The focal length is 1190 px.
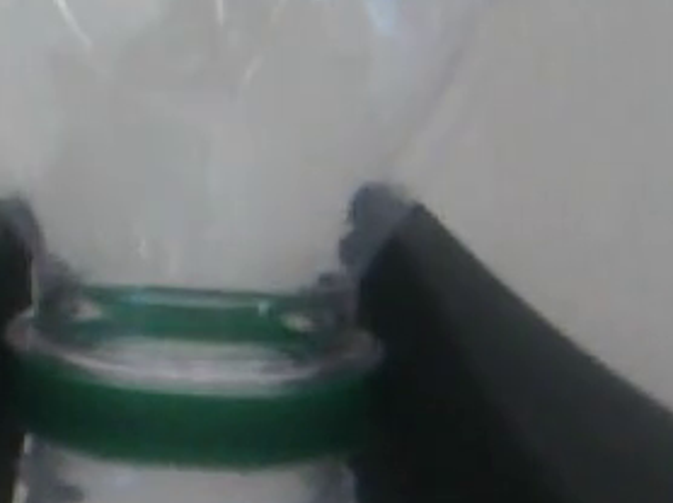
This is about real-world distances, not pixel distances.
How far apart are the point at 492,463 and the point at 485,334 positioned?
12 millimetres

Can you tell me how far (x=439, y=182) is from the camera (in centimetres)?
26.8

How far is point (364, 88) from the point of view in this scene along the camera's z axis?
0.270 m

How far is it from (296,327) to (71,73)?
0.574 ft

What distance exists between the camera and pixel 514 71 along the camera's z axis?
268mm

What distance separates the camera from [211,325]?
109 mm

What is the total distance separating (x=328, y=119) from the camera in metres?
0.270

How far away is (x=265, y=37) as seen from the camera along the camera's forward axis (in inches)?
10.60

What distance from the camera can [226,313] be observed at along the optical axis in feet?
0.360

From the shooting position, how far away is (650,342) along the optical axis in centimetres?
26.7

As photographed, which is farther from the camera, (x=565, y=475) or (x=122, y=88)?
(x=122, y=88)

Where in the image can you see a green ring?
(190, 417)

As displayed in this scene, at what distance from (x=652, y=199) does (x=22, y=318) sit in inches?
7.17

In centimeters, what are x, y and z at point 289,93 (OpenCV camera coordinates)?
(-1.0, -3.6, 27.0)

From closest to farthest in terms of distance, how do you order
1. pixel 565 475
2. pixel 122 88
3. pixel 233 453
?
pixel 565 475
pixel 233 453
pixel 122 88

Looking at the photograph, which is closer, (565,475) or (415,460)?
(565,475)

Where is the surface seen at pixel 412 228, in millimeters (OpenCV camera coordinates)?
(7, -2, 114)

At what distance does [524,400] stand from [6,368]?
4.7 centimetres
